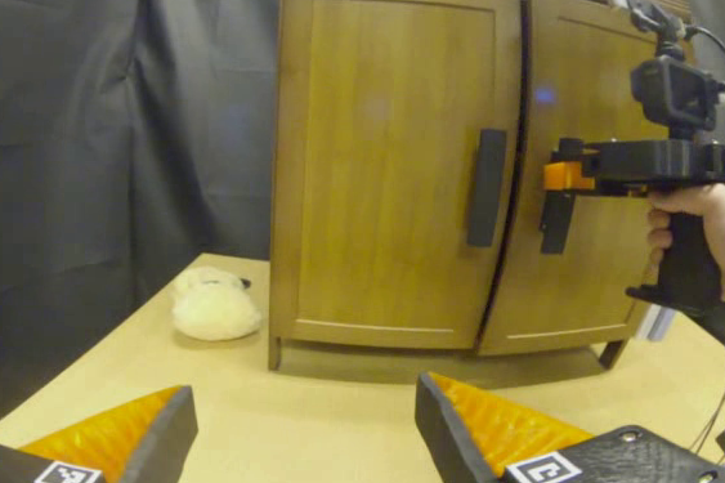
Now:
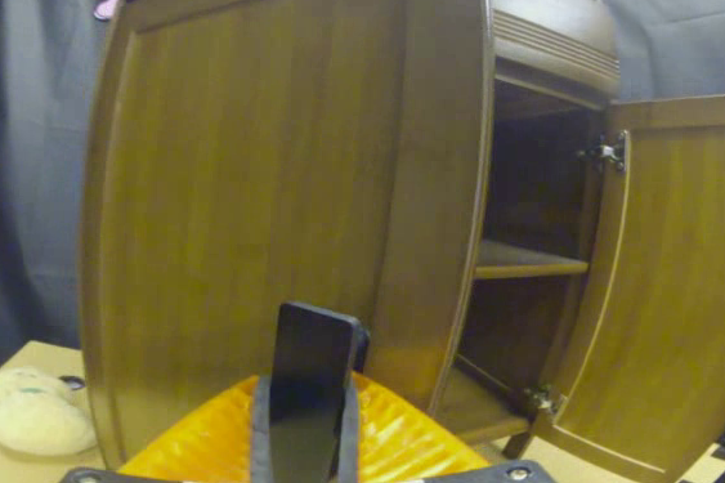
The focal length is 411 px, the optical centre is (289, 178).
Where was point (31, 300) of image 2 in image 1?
[205, 216]
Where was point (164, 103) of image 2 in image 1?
[338, 32]
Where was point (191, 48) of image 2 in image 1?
out of view
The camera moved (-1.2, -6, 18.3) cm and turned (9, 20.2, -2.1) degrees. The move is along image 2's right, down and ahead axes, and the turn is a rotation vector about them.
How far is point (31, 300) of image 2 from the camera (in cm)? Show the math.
In image 1: (205, 216)
Lens distortion: too large to triangulate
Depth by eye: about 88.8 cm
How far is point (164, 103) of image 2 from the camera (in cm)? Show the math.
In image 1: (338, 32)
Lens distortion: too large to triangulate
Depth by eye: about 26.6 cm
